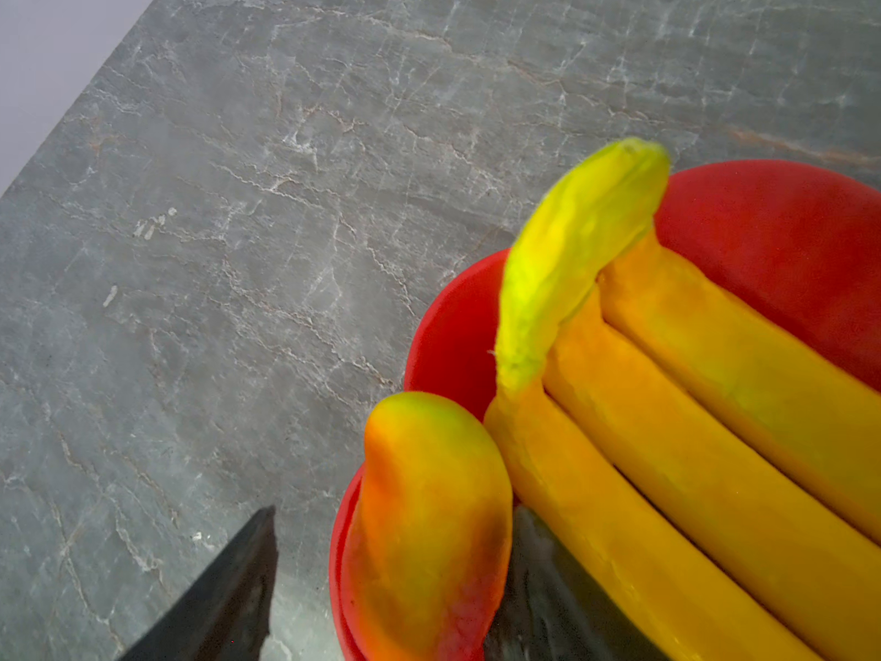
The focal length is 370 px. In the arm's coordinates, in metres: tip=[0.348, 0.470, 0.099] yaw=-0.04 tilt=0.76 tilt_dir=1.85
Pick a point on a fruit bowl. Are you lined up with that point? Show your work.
Fruit bowl: at (793, 235)
Spot straight below the gripper: (438, 479)
Offset right in the image ≈ 0.122 m
Offset up in the image ≈ 0.078 m
Image right, in the arm's axes = (cos(yaw), sin(yaw)) = (cos(-0.04), sin(-0.04)) = (0.999, -0.040)
Image up, in the arm's axes = (-sin(yaw), cos(yaw)) = (0.040, 0.999)
Move = offset right × image right + offset up × image up = 0.122 × (0.999, -0.040) + 0.078 × (0.040, 0.999) = (0.125, 0.073) m
Target = tip + move = (0.348, 0.470) + (0.125, 0.073) = (0.473, 0.543) m
Distance to move = √(0.125² + 0.073²) = 0.145 m
Lined up (within 0.02 m)? 0.145 ≥ 0.02, so no
